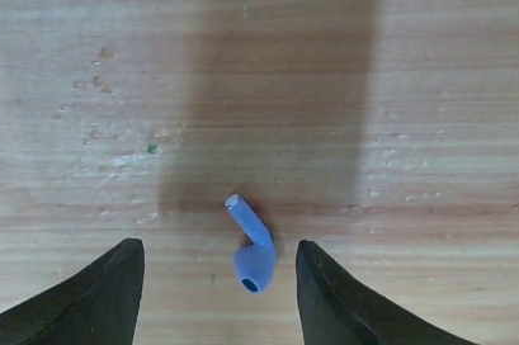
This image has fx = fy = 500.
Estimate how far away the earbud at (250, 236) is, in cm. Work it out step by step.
Physical size ≈ 3.0 cm
Edges: (246, 203), (259, 292)
Size in pixels = √((259 - 246)² + (292 - 203)²) = 90 px
Distance = focal length × physical size / size in pixels = 500 × 3.0 / 90 = 16.7 cm
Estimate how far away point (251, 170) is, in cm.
15.5
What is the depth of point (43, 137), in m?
0.15
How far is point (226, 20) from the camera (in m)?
0.13
